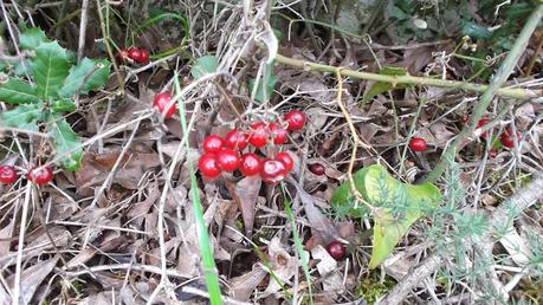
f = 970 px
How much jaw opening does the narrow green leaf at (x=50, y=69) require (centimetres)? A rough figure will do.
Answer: 3 centimeters
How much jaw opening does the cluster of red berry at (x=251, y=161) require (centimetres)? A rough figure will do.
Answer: 5 centimeters
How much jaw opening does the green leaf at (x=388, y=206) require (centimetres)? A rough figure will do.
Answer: 8 centimeters
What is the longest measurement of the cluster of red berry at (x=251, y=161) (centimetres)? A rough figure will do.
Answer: 10 centimeters
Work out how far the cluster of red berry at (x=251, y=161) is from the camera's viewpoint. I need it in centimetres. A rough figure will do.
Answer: 84 centimeters
